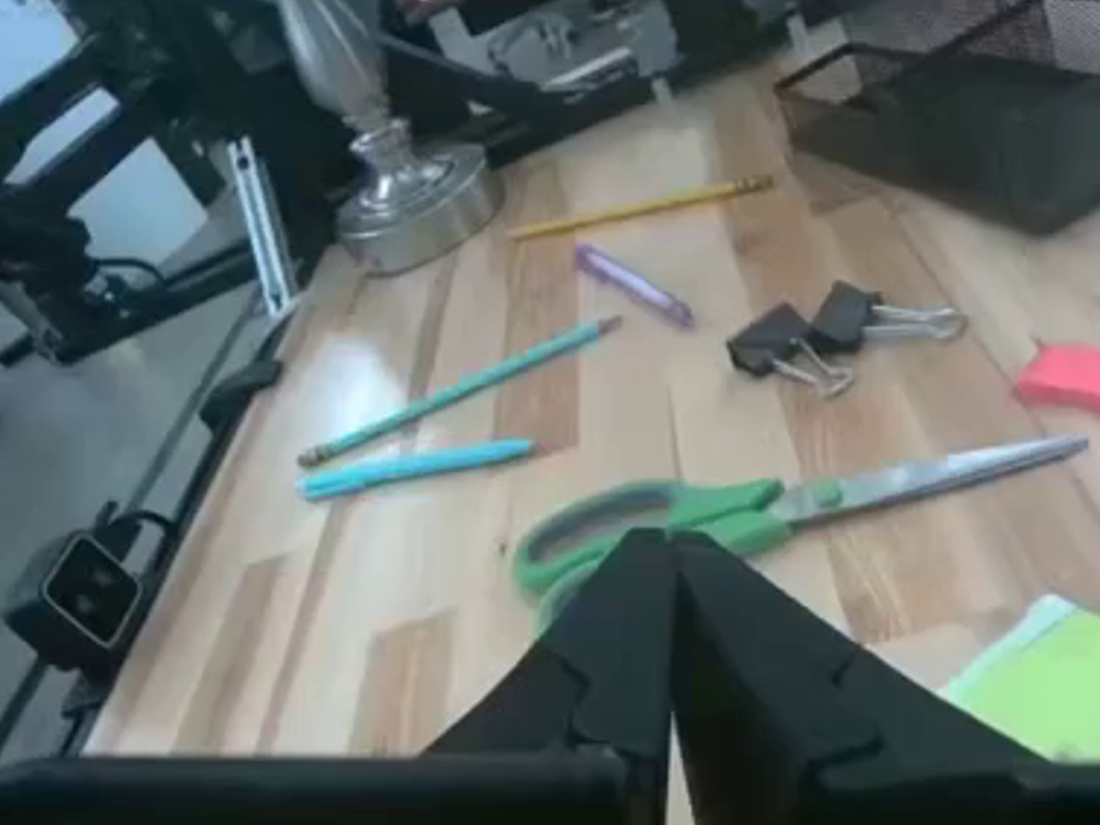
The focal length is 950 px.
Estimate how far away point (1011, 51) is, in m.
0.46
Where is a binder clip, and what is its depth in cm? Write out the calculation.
Location: (856, 319)
Edges: (815, 317), (961, 317)
Span in the image = 961 - 815 = 146 px
True span ≈ 5.6 cm
Distance = focal length · true span / span in the image = 950 · 5.6 / 146 = 36.4 cm
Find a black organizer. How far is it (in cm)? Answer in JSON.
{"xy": [1019, 120], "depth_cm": 42.2}
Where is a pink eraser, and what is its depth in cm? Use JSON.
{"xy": [1078, 377], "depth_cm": 31.0}
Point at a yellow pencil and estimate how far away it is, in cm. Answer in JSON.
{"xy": [760, 182], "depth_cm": 53.6}
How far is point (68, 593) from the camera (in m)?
0.42
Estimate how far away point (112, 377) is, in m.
3.64
